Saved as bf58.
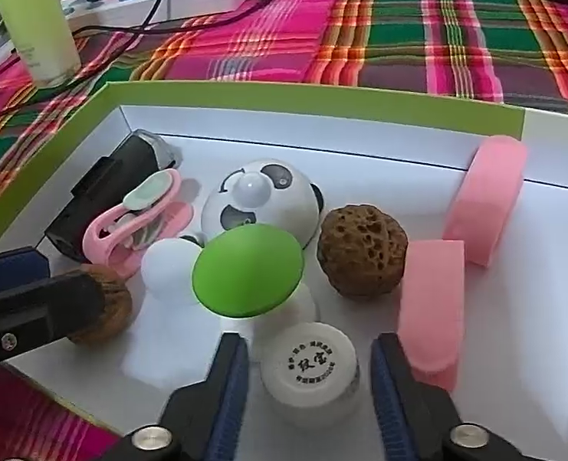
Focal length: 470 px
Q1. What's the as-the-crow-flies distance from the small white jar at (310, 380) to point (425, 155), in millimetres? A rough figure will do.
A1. 109

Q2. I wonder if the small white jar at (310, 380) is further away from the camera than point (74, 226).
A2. no

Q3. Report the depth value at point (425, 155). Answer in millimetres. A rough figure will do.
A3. 185

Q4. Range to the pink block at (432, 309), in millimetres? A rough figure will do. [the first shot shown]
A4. 122

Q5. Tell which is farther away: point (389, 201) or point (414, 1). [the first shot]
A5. point (414, 1)

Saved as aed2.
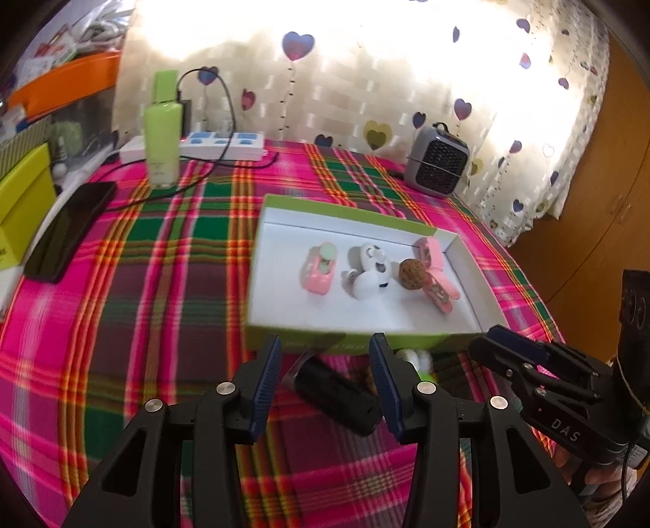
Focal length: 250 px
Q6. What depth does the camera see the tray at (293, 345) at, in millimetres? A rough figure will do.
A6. 159

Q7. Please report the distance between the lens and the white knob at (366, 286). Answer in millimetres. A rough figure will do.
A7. 208

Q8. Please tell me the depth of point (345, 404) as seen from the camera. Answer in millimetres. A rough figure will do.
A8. 136

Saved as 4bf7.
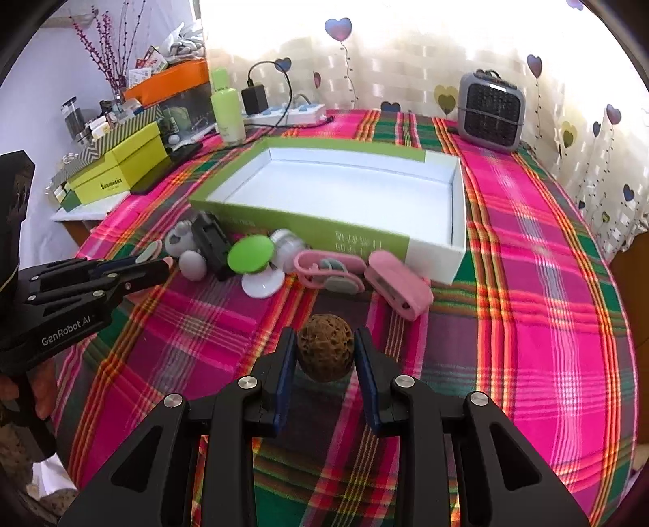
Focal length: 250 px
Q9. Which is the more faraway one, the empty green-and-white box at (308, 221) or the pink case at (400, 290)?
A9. empty green-and-white box

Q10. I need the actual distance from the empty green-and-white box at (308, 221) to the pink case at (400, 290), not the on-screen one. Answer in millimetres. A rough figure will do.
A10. 80

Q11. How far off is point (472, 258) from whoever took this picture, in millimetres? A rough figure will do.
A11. 175

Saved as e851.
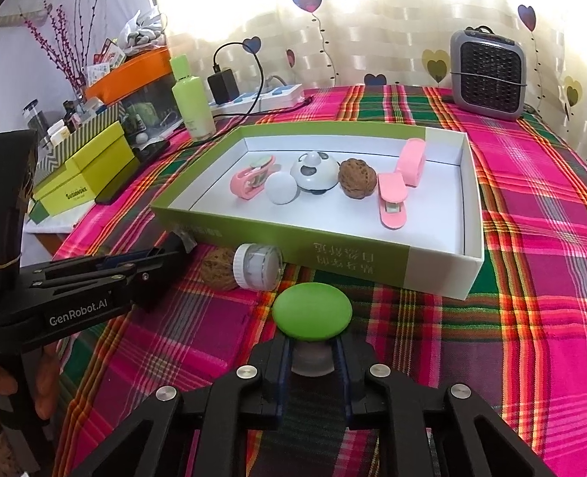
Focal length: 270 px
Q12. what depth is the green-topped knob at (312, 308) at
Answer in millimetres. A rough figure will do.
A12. 107

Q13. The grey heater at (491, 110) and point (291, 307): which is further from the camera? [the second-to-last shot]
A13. grey heater at (491, 110)

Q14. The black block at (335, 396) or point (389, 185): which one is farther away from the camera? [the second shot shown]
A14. point (389, 185)

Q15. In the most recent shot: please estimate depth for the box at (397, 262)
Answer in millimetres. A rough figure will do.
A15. 124

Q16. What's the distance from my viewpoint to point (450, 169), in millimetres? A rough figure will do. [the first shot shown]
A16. 185

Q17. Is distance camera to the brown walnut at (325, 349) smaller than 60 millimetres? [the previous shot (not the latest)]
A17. no

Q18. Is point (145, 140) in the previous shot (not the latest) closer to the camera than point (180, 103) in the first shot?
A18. no

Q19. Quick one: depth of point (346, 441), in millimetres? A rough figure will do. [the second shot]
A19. 136

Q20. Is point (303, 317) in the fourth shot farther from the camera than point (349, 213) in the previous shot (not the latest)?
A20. no

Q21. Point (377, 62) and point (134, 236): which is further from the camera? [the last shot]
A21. point (377, 62)

